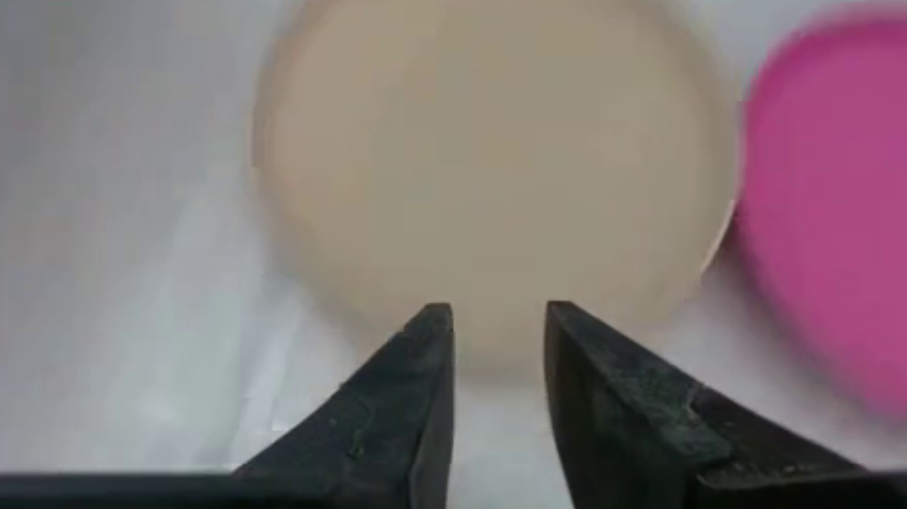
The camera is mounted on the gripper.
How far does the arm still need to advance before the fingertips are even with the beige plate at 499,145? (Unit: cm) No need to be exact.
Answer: 19 cm forward.
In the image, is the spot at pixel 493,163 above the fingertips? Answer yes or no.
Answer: Yes.
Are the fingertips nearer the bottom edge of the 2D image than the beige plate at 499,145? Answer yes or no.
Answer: Yes.
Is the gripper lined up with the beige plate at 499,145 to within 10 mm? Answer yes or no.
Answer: no
